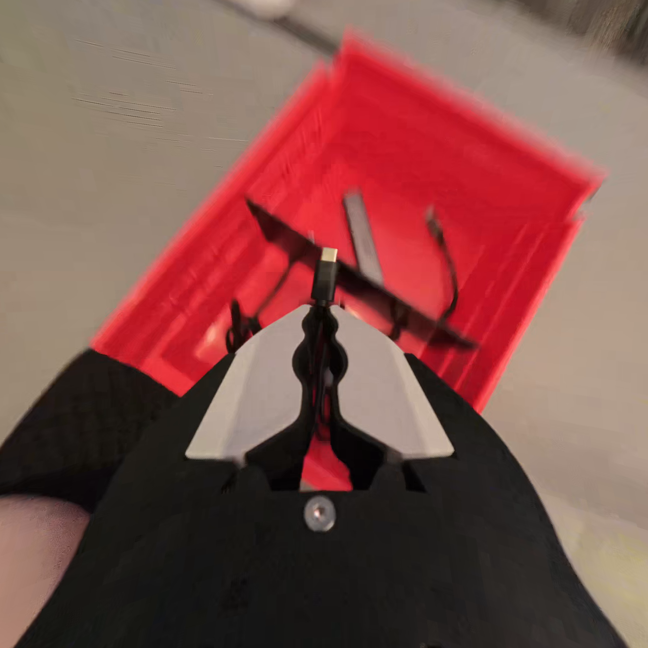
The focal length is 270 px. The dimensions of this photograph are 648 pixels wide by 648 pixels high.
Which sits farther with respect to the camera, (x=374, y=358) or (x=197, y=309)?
(x=197, y=309)

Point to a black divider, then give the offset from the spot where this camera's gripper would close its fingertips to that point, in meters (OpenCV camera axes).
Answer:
(383, 293), offset (0.046, -0.016, 0.061)

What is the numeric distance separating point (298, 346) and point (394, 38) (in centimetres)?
42.9

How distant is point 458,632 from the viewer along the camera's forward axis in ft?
0.124

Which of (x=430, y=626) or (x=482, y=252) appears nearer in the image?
(x=430, y=626)

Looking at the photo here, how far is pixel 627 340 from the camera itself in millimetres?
278

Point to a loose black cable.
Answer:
[445, 252]

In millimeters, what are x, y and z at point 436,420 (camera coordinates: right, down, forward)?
(30, 26, 72)

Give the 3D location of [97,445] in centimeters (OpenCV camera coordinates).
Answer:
(-19.2, 10.3, 23.0)

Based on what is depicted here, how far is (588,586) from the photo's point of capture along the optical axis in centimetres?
24.6

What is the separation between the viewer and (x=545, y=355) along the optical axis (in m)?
0.273

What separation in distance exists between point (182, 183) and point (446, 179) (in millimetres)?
264

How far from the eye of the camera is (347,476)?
21.0 cm

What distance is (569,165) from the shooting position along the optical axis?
19.0 centimetres

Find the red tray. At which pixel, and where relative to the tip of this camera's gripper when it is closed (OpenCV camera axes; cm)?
(403, 115), offset (6.7, -16.4, 7.8)

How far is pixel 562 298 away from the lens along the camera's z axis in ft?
0.927

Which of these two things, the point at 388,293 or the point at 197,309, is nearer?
the point at 388,293

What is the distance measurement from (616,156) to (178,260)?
1.558 feet

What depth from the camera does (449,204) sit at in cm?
26.9

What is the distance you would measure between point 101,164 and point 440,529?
0.404 meters
